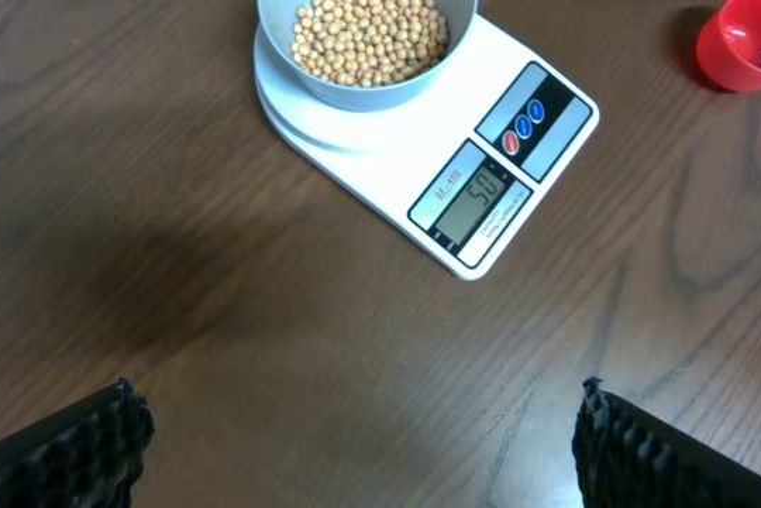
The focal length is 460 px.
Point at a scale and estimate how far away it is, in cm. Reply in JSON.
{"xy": [454, 160], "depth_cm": 29.4}
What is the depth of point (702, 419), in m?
0.280
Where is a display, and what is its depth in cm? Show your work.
Pixel: (485, 188)
Edges: (447, 235), (495, 176)
Size in the image = sqrt((495 - 447)^2 + (235 - 176)^2) = 76 px
True size ≈ 5.1 cm
Distance = focal length * true size / size in the image = 460 * 5.1 / 76 = 30.9 cm
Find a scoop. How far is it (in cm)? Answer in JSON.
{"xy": [754, 40], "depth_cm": 32.4}
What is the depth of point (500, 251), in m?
0.303
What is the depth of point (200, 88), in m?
0.331
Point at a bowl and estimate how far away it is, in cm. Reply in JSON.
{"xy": [348, 98], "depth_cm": 25.3}
